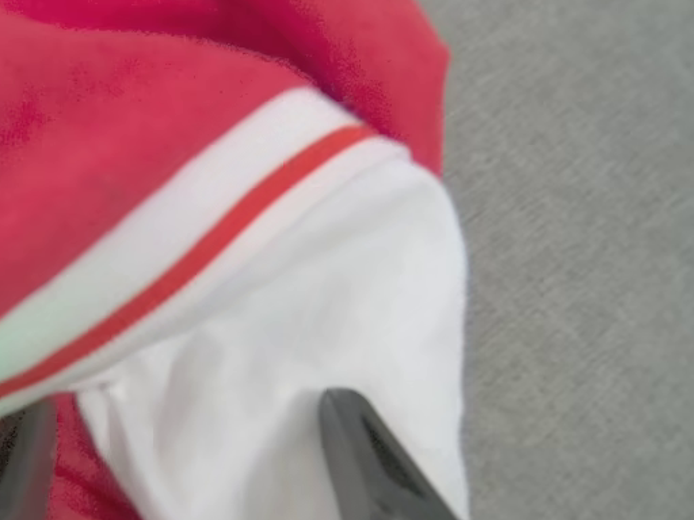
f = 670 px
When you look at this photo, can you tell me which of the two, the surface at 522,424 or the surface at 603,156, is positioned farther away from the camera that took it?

The surface at 603,156

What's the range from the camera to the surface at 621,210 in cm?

Approximately 19.1 cm

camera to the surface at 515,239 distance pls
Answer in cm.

Approximately 17.4 cm

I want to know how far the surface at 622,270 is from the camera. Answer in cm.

Approximately 18.5 cm

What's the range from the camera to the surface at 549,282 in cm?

Approximately 17.4 cm

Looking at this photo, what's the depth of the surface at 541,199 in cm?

Approximately 18.1 cm

